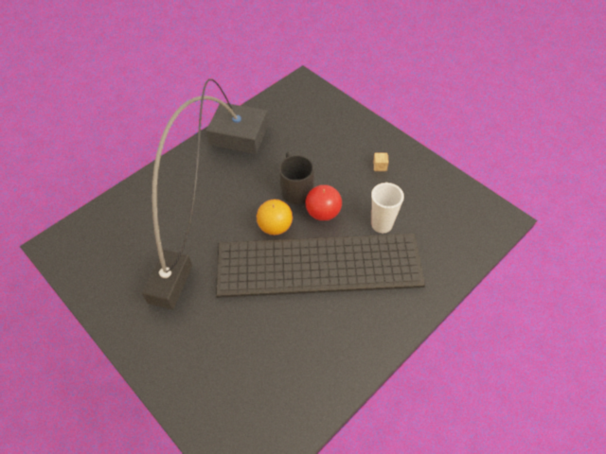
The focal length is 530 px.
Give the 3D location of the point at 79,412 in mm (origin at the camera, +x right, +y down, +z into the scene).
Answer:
(-757, 629, 1786)

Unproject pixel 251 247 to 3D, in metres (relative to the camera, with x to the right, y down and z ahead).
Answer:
(-0.112, 0.044, 1.146)

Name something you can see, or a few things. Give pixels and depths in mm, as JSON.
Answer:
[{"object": "cup", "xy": [385, 214], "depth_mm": 1113}, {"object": "block", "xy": [381, 162], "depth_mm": 1263}, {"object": "mug", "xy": [295, 172], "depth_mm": 1251}]

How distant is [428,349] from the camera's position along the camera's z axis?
1900 mm

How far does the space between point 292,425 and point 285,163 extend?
0.565m

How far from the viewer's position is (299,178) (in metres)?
1.268

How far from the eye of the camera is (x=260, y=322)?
1.065m

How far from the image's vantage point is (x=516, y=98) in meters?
2.633

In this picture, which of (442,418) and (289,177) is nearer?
(289,177)

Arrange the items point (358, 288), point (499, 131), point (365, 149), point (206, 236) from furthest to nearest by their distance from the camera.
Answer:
point (499, 131) > point (365, 149) > point (206, 236) > point (358, 288)

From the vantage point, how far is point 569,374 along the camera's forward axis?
1.844 meters

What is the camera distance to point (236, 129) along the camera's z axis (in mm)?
1296

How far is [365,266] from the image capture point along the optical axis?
111.7 cm

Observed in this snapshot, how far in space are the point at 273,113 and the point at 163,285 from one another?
0.577m

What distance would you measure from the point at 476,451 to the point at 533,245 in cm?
87.1

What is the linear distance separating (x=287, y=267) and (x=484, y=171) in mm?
1546

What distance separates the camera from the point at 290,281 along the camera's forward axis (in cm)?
109.8

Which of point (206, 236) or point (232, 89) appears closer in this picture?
point (206, 236)
